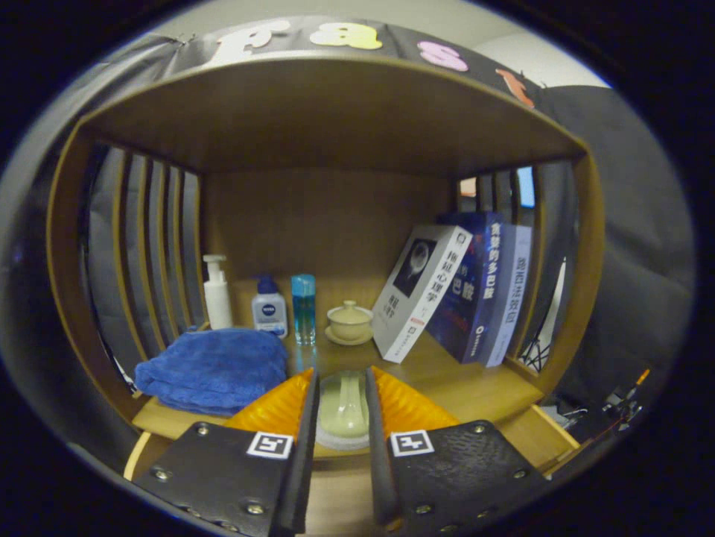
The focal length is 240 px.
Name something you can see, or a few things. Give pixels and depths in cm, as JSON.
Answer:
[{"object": "slim blue bottle", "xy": [304, 307], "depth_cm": 39.4}, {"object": "wooden countertop", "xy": [459, 387], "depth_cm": 27.8}, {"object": "white pump bottle", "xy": [217, 294], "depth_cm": 36.7}, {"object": "folded blue towel", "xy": [213, 369], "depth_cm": 21.5}, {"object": "saucer", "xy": [341, 341], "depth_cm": 39.7}, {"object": "blue cap", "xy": [265, 286], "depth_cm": 39.8}]

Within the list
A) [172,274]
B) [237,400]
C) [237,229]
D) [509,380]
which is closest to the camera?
[237,400]

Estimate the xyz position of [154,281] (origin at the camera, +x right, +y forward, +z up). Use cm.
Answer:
(-27.9, 25.0, -1.7)

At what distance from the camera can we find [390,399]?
9.8 cm

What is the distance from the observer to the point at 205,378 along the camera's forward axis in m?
0.194

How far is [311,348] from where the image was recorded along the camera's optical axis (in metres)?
0.396

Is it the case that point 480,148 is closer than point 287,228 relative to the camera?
Yes

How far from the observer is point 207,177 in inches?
15.38

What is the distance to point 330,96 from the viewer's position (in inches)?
6.85

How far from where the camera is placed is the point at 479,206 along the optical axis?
1.344 ft

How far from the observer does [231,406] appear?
180 millimetres

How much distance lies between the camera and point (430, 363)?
34.9 cm

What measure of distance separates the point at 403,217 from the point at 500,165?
0.235 metres

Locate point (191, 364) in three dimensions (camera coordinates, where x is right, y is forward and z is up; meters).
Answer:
(-0.191, 0.214, -0.126)

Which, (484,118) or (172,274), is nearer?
(484,118)

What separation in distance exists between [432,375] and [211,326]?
1.281 ft

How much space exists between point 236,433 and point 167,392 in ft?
0.709

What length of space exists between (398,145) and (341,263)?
0.277 metres
